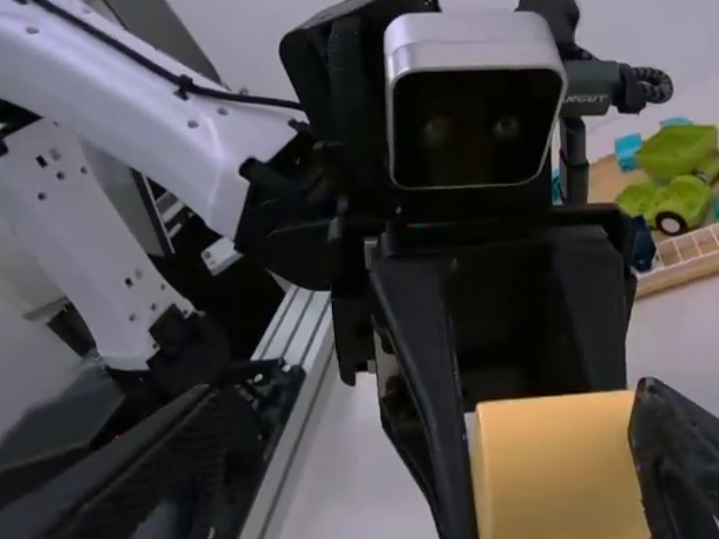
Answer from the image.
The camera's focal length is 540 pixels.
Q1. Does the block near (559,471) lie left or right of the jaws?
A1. right

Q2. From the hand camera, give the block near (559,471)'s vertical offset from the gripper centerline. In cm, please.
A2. down: 1.1

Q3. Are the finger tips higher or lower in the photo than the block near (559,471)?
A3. higher

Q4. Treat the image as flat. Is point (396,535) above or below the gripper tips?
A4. below

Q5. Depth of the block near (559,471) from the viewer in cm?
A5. 9.6

